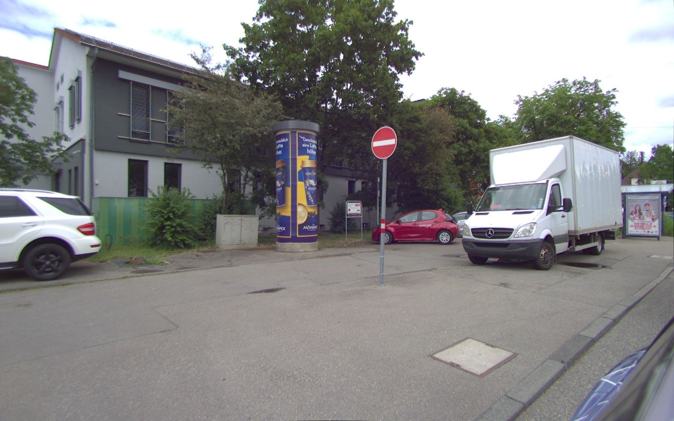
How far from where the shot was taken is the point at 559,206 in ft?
30.0

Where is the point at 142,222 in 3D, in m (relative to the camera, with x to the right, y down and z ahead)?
(-6.40, 0.54, 11.73)

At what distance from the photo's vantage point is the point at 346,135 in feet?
51.2

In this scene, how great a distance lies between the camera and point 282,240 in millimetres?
11524

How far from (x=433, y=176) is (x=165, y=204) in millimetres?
13290

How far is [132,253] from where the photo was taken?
33.1 feet

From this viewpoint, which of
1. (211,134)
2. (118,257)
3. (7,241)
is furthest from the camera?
(211,134)

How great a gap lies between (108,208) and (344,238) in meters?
9.82

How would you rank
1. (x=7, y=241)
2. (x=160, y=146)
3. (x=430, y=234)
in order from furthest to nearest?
(x=160, y=146) → (x=430, y=234) → (x=7, y=241)

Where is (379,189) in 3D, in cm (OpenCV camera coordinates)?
(290, -102, 2157)

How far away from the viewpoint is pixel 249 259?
386 inches

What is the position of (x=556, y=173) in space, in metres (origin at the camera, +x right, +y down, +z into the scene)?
(6.01, -0.86, 9.36)

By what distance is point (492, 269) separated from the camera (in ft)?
26.9

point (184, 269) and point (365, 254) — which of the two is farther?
point (365, 254)

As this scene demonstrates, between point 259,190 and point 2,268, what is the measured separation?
1034 centimetres

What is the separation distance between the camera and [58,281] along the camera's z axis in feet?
22.8

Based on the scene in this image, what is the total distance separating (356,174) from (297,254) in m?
11.9

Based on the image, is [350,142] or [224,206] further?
[350,142]

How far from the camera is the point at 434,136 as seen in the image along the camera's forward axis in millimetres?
17583

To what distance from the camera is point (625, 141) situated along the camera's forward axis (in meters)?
40.2

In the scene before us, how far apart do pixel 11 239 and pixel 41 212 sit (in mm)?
692

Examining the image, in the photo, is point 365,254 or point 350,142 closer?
point 365,254

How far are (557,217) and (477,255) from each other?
7.00ft
